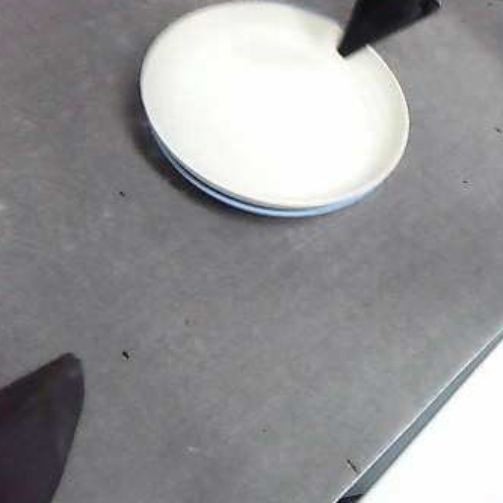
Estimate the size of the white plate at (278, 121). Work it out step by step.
Actual size ≈ 21.5 cm
Edges: (141, 72), (406, 139)
Apparent size = √((406 − 141)² + (139 − 72)²) = 273 px
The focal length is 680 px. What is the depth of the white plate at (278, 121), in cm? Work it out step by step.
Depth = focal length × actual size / apparent size = 680 × 21.5 / 273 = 53.6 cm
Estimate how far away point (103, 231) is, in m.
0.47
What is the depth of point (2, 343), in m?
0.41
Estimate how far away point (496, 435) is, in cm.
47.2
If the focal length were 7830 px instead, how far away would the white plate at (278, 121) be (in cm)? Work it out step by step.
Depth = focal length × actual size / apparent size = 7830 × 21.5 / 273 = 616.6 cm
